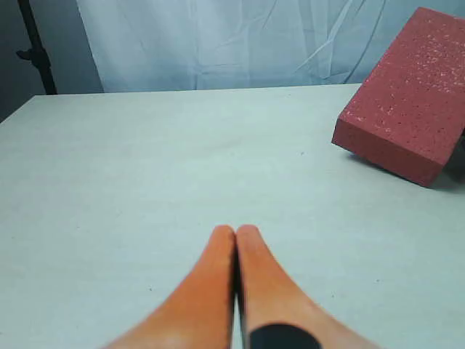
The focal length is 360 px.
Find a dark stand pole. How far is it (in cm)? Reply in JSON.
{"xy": [36, 54], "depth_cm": 70.4}
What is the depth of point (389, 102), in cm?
42.1
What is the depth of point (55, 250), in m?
0.35
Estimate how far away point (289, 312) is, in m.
0.07
